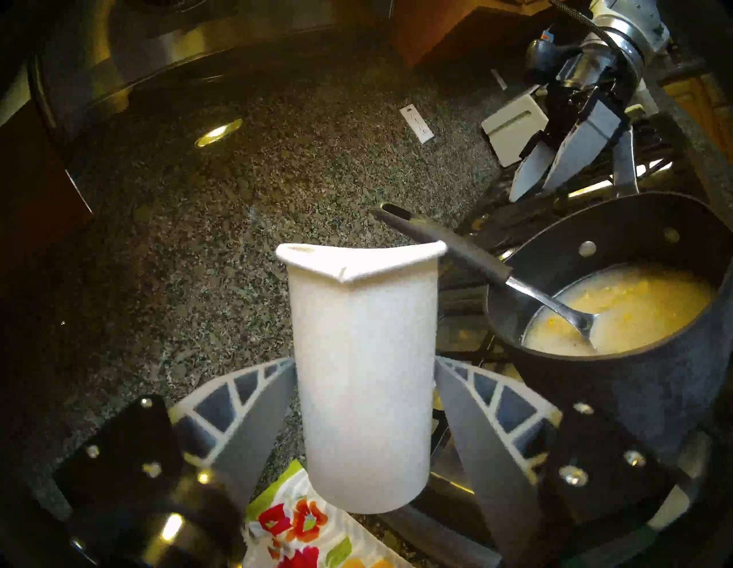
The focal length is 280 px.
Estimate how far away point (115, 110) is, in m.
0.345
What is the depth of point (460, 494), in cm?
18.7
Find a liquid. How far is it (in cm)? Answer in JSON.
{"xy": [638, 311], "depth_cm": 15.5}
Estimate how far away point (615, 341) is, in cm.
15.3
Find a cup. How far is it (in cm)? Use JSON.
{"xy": [362, 377], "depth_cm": 8.9}
